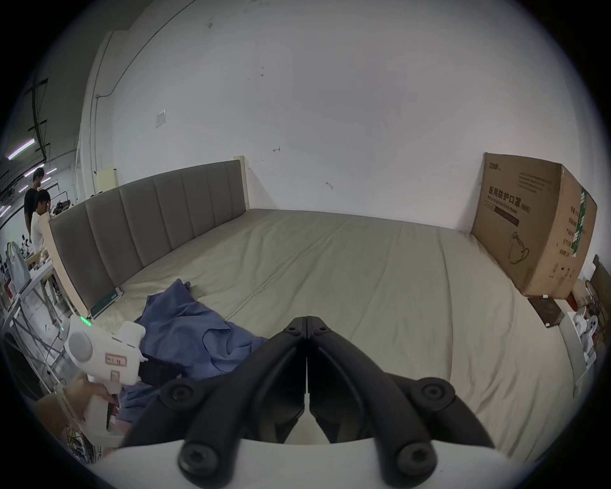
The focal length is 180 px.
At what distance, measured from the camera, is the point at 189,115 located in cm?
106.4

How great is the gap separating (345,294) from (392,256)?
27.0 centimetres

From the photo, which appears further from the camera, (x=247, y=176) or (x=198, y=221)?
(x=247, y=176)

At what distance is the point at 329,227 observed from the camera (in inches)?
33.37

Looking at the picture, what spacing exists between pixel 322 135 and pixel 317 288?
0.846 metres

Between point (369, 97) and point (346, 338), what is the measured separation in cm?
106.7

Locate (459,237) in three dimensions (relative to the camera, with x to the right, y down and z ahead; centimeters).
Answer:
(82.0, -4.2, 73.7)

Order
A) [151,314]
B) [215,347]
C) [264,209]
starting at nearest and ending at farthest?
[215,347] → [151,314] → [264,209]

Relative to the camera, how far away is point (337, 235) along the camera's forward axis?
0.767 m

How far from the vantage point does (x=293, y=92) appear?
2.669 feet

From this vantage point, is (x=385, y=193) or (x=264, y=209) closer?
(x=385, y=193)

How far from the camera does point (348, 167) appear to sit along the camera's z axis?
0.929m

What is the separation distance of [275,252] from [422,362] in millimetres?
551

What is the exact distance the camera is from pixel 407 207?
2.975 ft

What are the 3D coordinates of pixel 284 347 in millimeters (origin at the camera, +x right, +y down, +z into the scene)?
(-10, 47, 74)

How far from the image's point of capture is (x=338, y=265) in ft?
1.834

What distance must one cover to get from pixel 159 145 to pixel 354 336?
90.01 inches

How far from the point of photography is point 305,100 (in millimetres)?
820

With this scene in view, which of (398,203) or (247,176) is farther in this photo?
(247,176)

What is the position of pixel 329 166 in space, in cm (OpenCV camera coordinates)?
(13.9, -44.7, 95.8)

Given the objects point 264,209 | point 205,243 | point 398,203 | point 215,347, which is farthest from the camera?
point 264,209

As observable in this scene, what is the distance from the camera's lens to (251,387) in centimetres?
4.8

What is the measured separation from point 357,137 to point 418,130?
34.1cm
